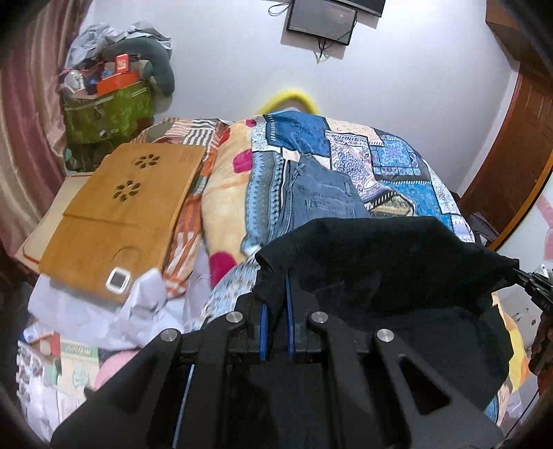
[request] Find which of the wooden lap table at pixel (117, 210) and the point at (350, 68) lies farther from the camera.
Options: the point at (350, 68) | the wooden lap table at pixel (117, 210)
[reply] the point at (350, 68)
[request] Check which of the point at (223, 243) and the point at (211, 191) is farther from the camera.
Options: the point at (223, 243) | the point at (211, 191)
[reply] the point at (211, 191)
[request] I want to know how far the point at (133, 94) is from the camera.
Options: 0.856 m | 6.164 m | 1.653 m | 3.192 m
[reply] 0.856 m
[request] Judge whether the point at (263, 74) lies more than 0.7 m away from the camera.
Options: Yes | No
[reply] Yes
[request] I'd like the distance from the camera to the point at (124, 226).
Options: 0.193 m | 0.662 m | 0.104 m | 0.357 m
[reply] 0.357 m
